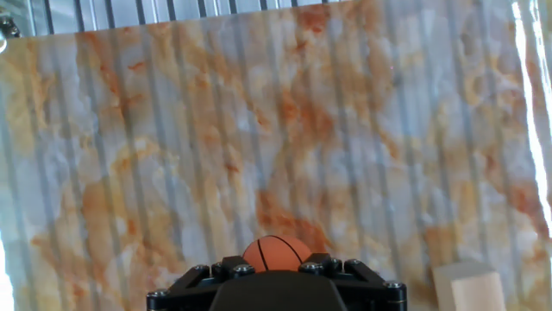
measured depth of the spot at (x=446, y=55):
0.516 m
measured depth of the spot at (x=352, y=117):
0.517 m
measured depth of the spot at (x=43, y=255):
0.515 m
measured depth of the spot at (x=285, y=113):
0.516 m
